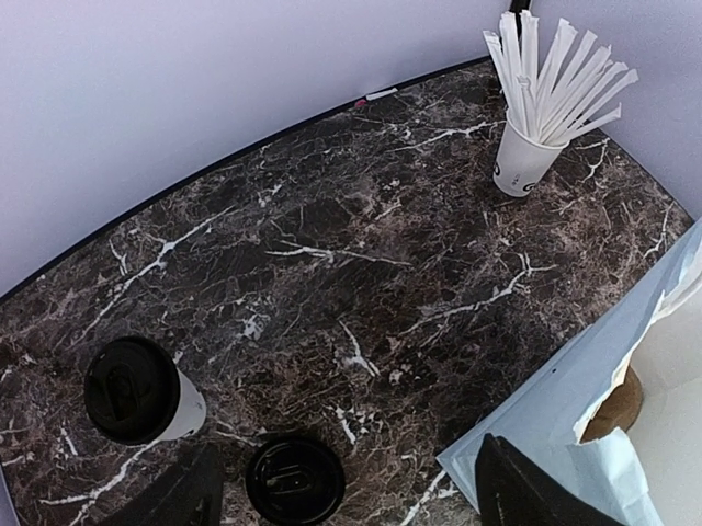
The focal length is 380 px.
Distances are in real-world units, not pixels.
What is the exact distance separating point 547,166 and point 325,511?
0.466 metres

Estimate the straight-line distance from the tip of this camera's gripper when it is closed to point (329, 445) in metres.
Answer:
0.270

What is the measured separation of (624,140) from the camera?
0.603m

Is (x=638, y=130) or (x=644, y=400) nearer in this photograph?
(x=644, y=400)

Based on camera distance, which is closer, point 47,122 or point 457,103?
point 47,122

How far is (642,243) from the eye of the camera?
0.447 meters

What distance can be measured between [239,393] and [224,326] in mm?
78

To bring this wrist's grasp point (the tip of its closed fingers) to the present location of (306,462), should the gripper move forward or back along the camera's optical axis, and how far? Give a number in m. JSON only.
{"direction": "forward", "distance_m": 0.222}

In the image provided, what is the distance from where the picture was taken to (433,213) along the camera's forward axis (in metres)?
0.469

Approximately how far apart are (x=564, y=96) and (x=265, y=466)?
500 millimetres

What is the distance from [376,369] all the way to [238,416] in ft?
0.487

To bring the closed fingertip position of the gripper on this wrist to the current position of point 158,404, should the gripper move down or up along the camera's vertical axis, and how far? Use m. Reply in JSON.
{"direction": "down", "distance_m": 0.049}

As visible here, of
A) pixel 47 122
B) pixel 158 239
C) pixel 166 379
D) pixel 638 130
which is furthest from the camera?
pixel 638 130

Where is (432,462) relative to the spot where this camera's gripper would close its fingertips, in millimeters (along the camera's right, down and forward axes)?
(19, -6, -12)

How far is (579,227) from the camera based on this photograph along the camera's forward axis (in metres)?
0.461

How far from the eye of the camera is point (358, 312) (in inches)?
15.87

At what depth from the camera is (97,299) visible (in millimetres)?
410

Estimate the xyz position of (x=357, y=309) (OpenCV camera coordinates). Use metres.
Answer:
(0.016, 0.048, 0.405)

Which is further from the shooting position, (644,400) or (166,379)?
(644,400)

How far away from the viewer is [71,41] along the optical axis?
28.0cm

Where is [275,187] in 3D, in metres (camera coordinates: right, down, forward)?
(-0.088, -0.102, 0.491)

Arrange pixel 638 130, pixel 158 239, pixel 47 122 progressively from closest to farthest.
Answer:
1. pixel 47 122
2. pixel 158 239
3. pixel 638 130

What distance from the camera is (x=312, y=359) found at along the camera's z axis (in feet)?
1.240

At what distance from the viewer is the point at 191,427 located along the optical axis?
12.21 inches

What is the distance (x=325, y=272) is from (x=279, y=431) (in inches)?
7.18

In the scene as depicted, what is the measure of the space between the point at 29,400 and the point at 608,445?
0.556 m

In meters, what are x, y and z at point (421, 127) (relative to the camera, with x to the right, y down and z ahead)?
(0.125, -0.214, 0.553)
